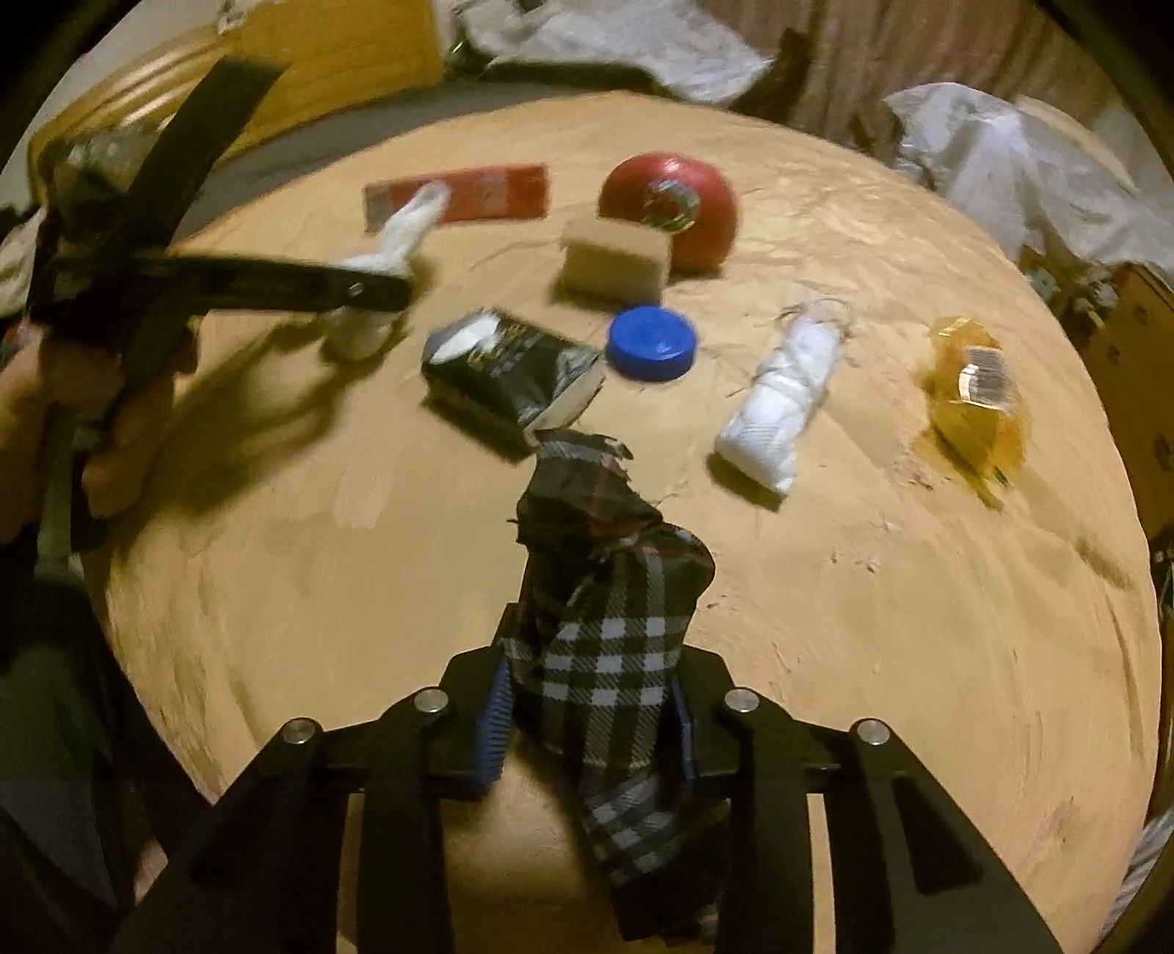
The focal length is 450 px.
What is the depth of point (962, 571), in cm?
13.3
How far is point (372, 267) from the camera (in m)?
0.176
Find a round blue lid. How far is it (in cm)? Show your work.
Location: (650, 343)
Edge pixels: (608, 339), (696, 348)
Span in the image = sqrt((696 - 608)**2 + (348 - 339)**2) = 88 px
Physical span ~ 3.7 cm
Distance = focal length * physical span / span in the image = 450 * 3.7 / 88 = 18.9 cm
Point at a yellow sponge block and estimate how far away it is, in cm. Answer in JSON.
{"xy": [613, 260], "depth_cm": 18.2}
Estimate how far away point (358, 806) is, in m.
0.092
